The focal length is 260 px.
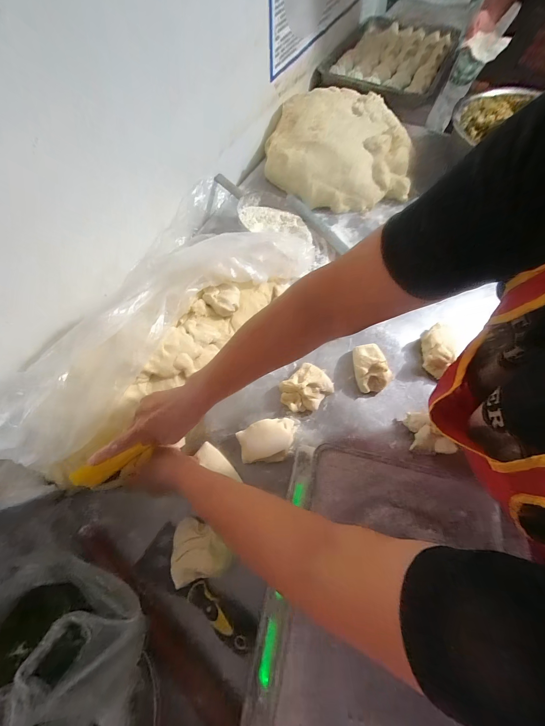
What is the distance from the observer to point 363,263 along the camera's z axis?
0.903ft

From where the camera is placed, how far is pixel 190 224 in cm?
65.4

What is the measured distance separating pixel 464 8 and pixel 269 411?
6.707 feet

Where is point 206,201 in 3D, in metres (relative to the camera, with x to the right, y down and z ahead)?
(-0.161, -0.394, 0.642)

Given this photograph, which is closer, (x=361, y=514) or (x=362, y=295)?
(x=362, y=295)

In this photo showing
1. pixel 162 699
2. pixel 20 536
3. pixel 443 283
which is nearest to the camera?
pixel 443 283

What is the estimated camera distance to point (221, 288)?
0.516m

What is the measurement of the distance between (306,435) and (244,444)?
115mm

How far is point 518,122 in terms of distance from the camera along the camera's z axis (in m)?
0.170

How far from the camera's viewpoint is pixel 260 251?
19.95 inches

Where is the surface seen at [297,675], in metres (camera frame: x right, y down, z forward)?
(0.025, 0.319, 0.268)

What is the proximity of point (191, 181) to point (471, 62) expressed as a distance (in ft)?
5.097

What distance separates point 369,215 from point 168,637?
95.0 centimetres

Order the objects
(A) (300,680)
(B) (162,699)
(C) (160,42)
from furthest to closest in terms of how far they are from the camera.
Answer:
(C) (160,42)
(B) (162,699)
(A) (300,680)

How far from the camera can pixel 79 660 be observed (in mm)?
283

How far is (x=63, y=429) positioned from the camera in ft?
1.223

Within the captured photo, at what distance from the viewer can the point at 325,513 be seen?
33.4 centimetres

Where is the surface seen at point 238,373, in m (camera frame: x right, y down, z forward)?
(-0.042, 0.013, 0.329)

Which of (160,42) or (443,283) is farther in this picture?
(160,42)

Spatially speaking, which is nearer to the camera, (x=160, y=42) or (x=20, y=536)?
(x=20, y=536)

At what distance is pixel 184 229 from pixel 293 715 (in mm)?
812

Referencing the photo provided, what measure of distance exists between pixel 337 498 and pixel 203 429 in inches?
10.12

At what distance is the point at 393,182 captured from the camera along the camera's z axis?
0.715 meters
